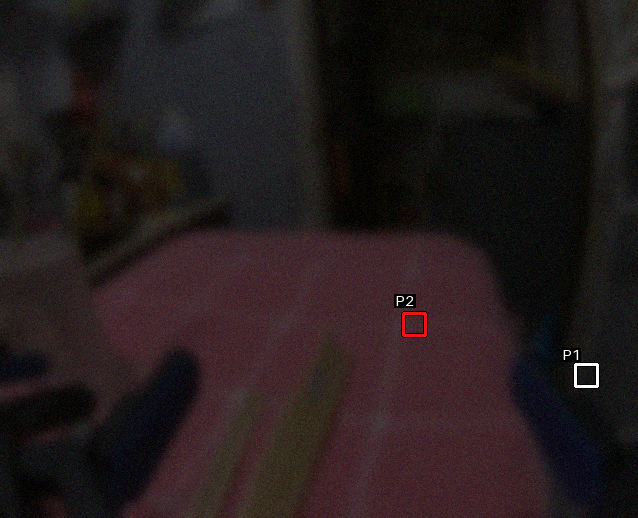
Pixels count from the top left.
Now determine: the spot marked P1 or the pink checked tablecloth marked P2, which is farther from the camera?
the spot marked P1
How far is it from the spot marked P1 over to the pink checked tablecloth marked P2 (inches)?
36.4 inches
